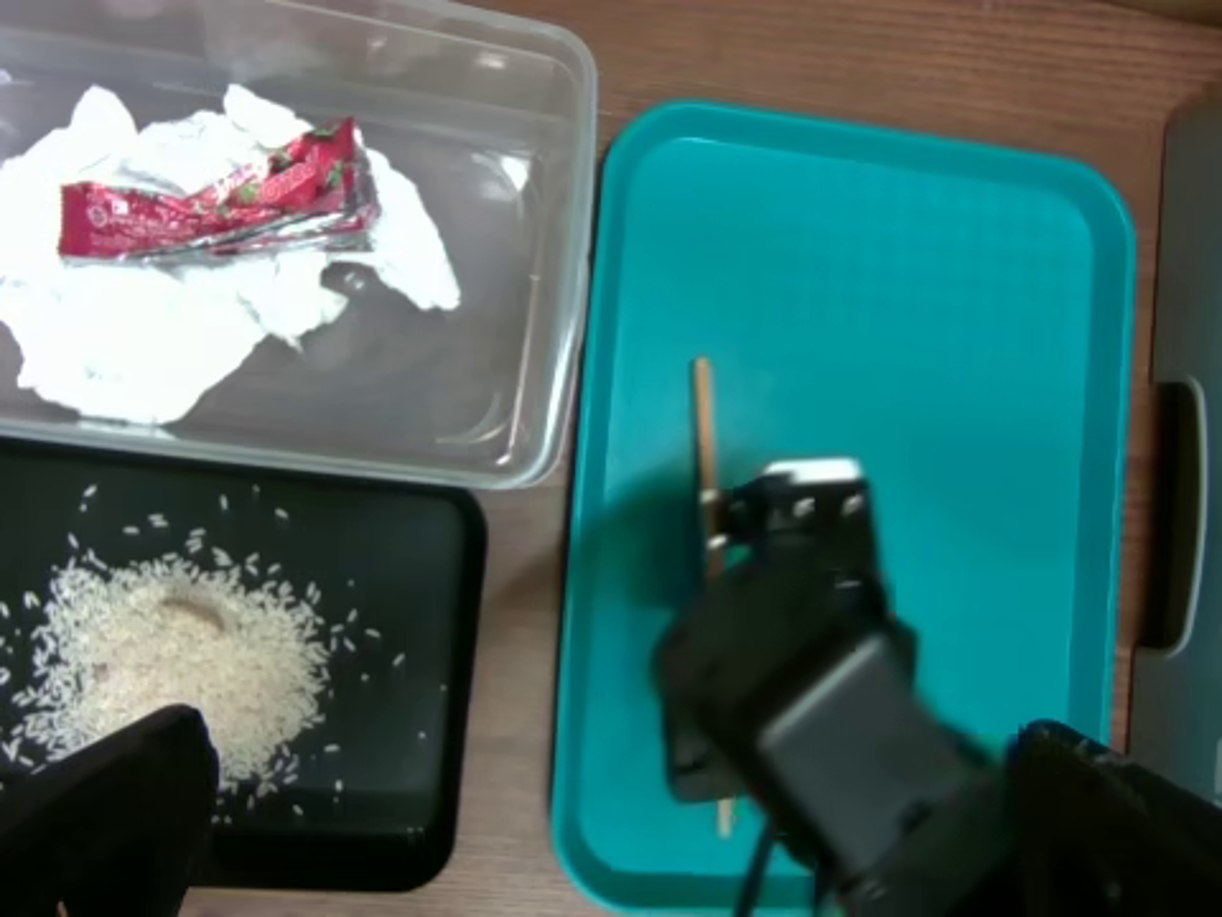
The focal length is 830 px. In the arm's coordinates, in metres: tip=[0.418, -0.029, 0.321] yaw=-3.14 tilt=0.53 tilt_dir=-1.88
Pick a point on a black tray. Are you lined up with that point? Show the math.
Black tray: at (375, 538)
Where the gripper would land: (497, 557)
Error right in the picture ~ -0.059 m
Error up in the picture ~ 0.009 m
Picture right, in the arm's axes = (cos(yaw), sin(yaw)) = (cos(-3.14), sin(-3.14)) = (-1.000, -0.002)
Picture up, in the arm's axes = (-sin(yaw), cos(yaw)) = (0.002, -1.000)
Move = error right * picture right + error up * picture up = -0.059 * (-1.000, -0.002) + 0.009 * (0.002, -1.000) = (0.059, -0.009) m
Target = tip + move = (0.418, -0.029) + (0.059, -0.009) = (0.477, -0.038) m
Length of the move = sqrt(0.059**2 + (-0.009)**2) = 0.060 m
Lined up (within 0.02 m)? 0.060 >= 0.02, so no
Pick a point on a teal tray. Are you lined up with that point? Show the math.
Teal tray: at (884, 268)
Where the gripper would land: (497, 557)
Error right in the picture ~ 0.208 m
Error up in the picture ~ 0.159 m
Picture right, in the arm's axes = (cos(yaw), sin(yaw)) = (cos(-3.14), sin(-3.14)) = (-1.000, -0.002)
Picture up, in the arm's axes = (-sin(yaw), cos(yaw)) = (0.002, -1.000)
Move = error right * picture right + error up * picture up = 0.208 * (-1.000, -0.002) + 0.159 * (0.002, -1.000) = (-0.208, -0.159) m
Target = tip + move = (0.418, -0.029) + (-0.208, -0.159) = (0.210, -0.188) m
Length of the move = sqrt((-0.208)**2 + (-0.159)**2) = 0.262 m
Lined up (within 0.02 m)? 0.262 >= 0.02, so no
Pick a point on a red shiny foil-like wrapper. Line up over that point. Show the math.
Red shiny foil-like wrapper: at (291, 202)
Where the gripper would land: (497, 557)
Error right in the picture ~ -0.094 m
Error up in the picture ~ 0.159 m
Picture right, in the arm's axes = (cos(yaw), sin(yaw)) = (cos(-3.14), sin(-3.14)) = (-1.000, -0.002)
Picture up, in the arm's axes = (-sin(yaw), cos(yaw)) = (0.002, -1.000)
Move = error right * picture right + error up * picture up = -0.094 * (-1.000, -0.002) + 0.159 * (0.002, -1.000) = (0.094, -0.159) m
Target = tip + move = (0.418, -0.029) + (0.094, -0.159) = (0.512, -0.188) m
Length of the move = sqrt(0.094**2 + (-0.159)**2) = 0.185 m
Lined up already (within 0.02 m)? 0.185 >= 0.02, so no
